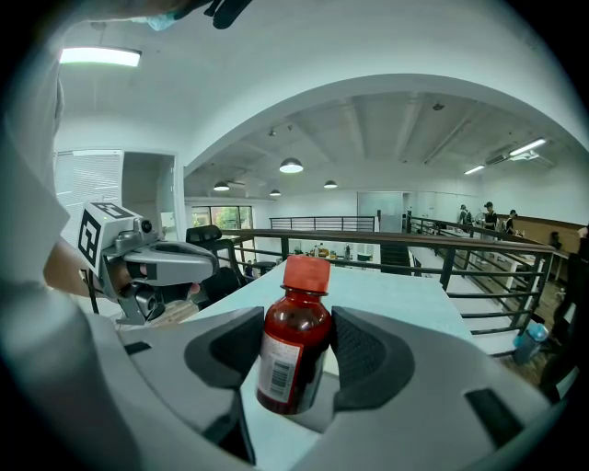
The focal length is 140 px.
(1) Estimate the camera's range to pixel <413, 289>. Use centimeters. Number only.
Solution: 57
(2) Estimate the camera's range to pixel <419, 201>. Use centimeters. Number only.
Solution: 500
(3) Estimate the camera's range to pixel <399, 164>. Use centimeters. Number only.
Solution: 475
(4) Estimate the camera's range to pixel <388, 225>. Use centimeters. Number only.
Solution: 600
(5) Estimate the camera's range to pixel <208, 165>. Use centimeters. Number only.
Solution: 451
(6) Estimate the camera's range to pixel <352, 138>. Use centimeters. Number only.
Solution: 387
